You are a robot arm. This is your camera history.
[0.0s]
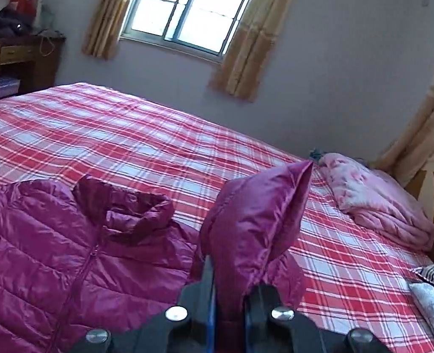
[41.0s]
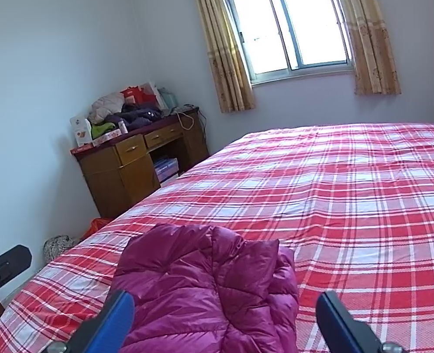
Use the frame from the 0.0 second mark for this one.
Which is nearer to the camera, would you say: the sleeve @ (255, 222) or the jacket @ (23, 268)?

the sleeve

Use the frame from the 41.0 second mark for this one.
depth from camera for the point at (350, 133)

approx. 3.6 feet

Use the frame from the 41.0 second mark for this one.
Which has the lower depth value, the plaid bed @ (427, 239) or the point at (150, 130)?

the plaid bed @ (427, 239)

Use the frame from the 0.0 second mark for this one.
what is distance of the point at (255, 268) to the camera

approx. 0.3 feet

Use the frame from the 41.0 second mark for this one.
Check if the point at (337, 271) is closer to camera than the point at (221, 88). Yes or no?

yes

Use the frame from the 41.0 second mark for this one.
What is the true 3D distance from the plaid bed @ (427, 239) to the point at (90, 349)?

approx. 1.6 feet

